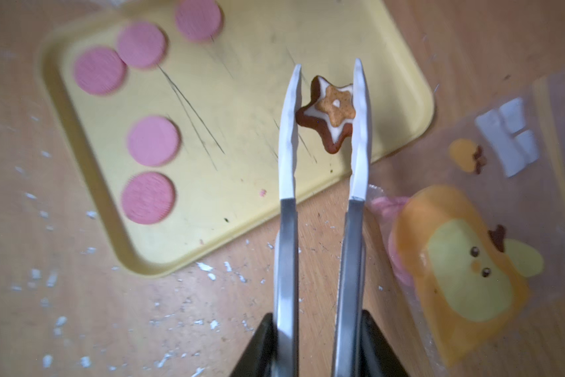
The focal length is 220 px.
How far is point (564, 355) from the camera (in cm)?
20.5
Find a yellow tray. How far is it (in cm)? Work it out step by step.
Location: (230, 103)
Edge pixels: (78, 167), (395, 22)
Span in the image = sqrt((395 - 78)**2 + (167 - 22)**2) = 349 px
True span ~ 31.7 cm
Distance = focal length * true span / span in the image = 220 * 31.7 / 349 = 20.0 cm
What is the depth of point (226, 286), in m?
0.194
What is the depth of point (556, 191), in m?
0.219
